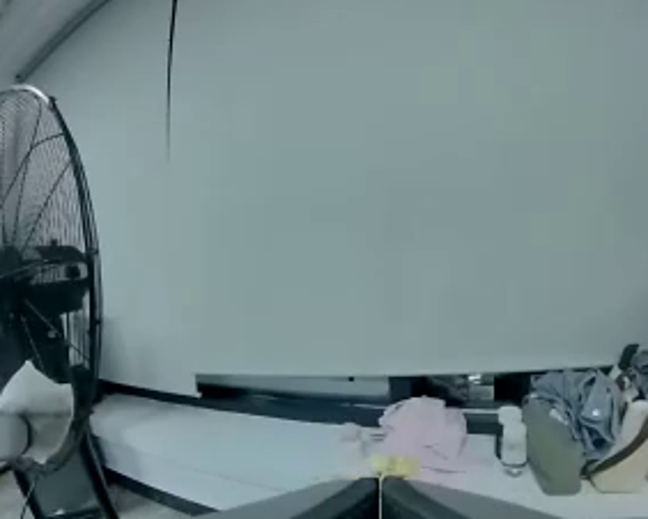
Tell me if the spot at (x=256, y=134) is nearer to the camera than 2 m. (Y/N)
Y
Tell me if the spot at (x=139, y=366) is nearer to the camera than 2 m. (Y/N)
Y
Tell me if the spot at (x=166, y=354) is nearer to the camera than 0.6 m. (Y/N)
N
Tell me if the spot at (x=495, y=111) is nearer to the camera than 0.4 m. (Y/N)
N
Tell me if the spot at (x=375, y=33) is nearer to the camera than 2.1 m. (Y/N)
Y
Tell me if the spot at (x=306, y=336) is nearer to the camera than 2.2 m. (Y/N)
Y
